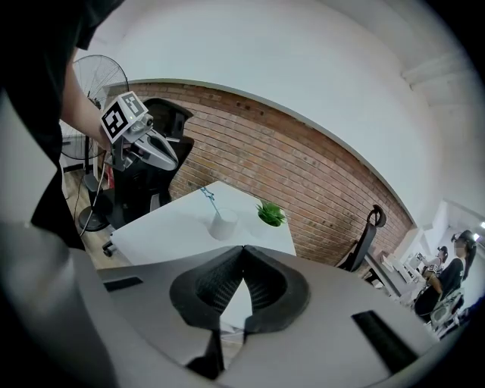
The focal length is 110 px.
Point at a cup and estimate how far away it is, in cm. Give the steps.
Pixel: (221, 229)
Edges: (212, 219), (233, 229)
Size in pixels = sqrt((233 - 212)^2 + (229 - 219)^2) = 23 px
Physical size ≈ 7.8 cm
Distance from the camera = focal length * physical size / size in pixels = 110 * 7.8 / 23 = 37.3 cm
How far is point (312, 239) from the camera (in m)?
1.036
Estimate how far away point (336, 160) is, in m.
0.788
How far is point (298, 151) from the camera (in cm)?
81.9
